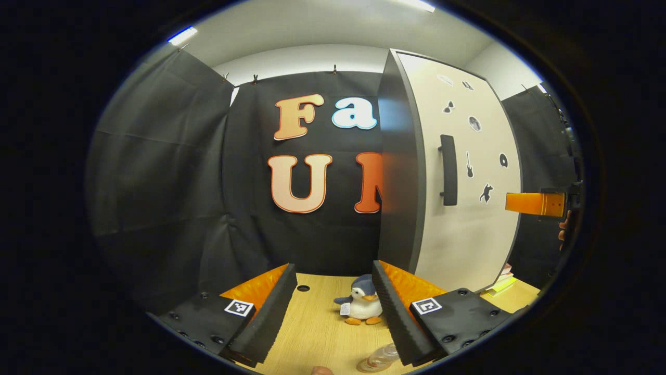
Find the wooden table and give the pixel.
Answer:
[317, 333]

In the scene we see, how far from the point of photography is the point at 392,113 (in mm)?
416

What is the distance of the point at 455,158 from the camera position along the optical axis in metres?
0.231

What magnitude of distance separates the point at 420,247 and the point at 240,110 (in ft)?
3.677

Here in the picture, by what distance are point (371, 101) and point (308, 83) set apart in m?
0.403

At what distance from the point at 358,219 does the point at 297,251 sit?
1.173ft

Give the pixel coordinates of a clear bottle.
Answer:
[379, 359]

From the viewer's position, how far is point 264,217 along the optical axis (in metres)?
0.793

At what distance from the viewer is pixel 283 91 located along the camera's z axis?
2.639 ft

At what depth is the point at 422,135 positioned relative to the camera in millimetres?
272

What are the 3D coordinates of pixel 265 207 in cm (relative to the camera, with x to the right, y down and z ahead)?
(-33.9, 9.7, 79.4)

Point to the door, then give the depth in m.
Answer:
[468,234], 0.254 m

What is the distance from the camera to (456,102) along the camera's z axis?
0.258 metres

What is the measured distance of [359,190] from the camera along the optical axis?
73.4 centimetres

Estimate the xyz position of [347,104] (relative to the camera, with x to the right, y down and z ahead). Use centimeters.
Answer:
(8.4, -52.7, 78.9)

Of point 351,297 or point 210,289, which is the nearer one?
point 351,297

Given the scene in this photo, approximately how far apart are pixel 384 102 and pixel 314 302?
88.8cm

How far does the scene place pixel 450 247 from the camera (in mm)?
259

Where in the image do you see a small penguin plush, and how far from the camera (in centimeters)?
[360, 309], 37.2 centimeters

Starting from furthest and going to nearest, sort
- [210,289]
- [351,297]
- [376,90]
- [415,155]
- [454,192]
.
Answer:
[376,90]
[210,289]
[351,297]
[415,155]
[454,192]

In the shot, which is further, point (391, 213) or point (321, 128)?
point (321, 128)
